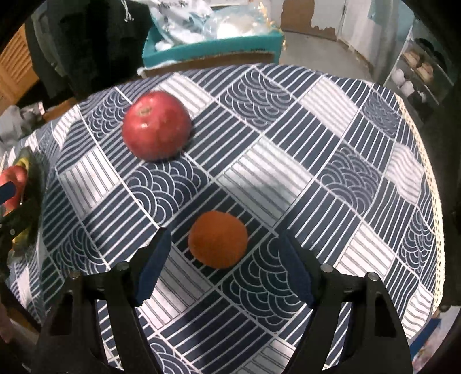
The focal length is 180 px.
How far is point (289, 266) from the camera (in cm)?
8.8
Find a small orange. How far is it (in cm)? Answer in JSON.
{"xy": [218, 236], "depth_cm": 11.9}
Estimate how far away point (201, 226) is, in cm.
12.6
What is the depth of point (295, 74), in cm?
19.6
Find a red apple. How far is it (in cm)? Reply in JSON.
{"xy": [157, 125], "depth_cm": 13.9}
